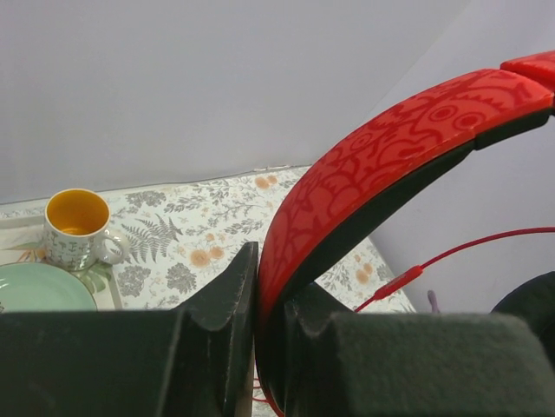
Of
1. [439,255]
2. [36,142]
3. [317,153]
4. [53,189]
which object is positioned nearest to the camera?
[36,142]

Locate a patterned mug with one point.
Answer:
(76,229)

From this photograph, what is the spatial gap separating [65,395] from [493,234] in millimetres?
909

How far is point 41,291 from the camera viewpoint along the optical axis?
516 millimetres

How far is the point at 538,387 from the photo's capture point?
0.098 ft

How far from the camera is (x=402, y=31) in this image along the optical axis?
2.382 ft

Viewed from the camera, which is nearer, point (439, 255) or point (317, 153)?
point (439, 255)

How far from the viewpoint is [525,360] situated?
1.23 inches

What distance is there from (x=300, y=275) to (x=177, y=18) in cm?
49.2

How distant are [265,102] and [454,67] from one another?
1.490 feet

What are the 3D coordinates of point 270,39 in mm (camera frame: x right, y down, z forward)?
(1, -293, 576)

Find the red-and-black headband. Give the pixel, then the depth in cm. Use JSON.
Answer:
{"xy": [373, 165], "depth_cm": 8.2}

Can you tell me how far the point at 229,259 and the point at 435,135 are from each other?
0.672m

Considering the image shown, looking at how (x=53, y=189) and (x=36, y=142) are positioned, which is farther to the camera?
(x=53, y=189)

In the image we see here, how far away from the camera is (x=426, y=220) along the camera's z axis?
88.2cm

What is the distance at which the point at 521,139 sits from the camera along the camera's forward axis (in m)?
0.702

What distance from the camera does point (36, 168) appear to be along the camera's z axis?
1.871 ft

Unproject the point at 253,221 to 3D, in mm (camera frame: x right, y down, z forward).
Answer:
(-41, 25, 816)

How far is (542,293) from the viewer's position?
151 mm
